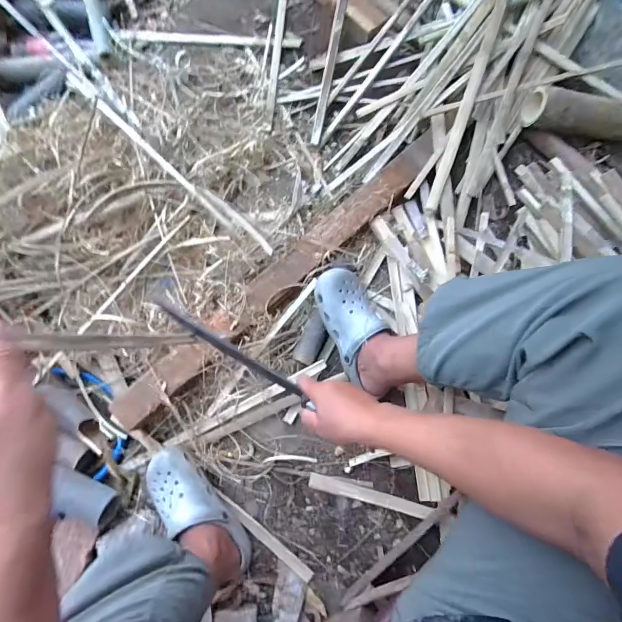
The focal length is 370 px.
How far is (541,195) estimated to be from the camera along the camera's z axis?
73.2 centimetres

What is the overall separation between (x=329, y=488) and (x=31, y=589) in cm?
58.6

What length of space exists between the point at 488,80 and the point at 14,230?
3.413 feet

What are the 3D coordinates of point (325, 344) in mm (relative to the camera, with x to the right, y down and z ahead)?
(31, 69, 764)

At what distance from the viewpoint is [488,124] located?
2.722 ft

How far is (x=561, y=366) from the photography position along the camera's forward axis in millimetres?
337

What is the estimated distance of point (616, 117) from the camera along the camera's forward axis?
767 millimetres

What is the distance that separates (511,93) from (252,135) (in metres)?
0.562

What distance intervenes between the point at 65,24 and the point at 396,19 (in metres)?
0.842

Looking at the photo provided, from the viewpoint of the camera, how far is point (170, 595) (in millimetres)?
459

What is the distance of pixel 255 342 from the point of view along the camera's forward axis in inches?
29.23

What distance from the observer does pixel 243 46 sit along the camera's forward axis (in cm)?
92.1

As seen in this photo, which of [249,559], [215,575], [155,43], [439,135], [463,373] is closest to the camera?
[463,373]

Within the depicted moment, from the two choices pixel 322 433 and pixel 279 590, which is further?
pixel 279 590

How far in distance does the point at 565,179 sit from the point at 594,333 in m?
0.523

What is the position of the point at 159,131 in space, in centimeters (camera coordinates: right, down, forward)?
(-34.1, -40.4, 82.2)

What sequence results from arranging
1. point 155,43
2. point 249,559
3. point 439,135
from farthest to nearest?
point 155,43
point 439,135
point 249,559

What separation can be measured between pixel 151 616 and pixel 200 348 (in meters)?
0.412

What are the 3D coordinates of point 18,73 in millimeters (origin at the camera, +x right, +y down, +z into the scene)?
(-715, -581, 894)

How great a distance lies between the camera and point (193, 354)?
71.5 centimetres

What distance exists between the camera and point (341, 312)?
2.262ft

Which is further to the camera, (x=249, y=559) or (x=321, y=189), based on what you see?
(x=321, y=189)

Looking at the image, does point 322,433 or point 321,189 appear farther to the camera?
point 321,189
